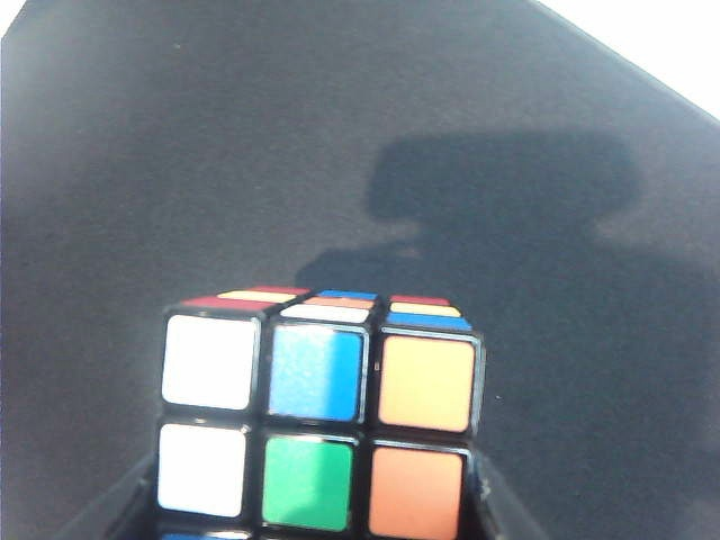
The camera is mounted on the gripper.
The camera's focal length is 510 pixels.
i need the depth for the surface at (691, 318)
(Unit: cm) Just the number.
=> 15.9
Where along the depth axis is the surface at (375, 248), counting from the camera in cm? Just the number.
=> 17.6
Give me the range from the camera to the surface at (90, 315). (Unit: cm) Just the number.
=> 19.3
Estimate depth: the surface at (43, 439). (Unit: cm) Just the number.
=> 19.5
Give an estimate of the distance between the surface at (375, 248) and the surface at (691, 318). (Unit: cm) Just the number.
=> 10.1
